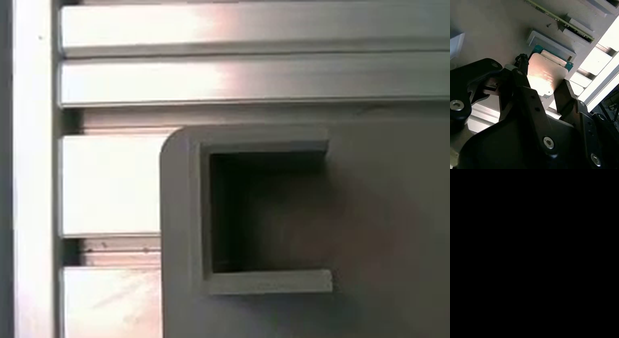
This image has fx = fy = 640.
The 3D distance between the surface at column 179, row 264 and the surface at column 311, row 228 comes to 0.040 m.
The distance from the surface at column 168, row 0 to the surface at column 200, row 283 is 0.099 m.
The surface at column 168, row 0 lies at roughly 0.208 m from the camera.
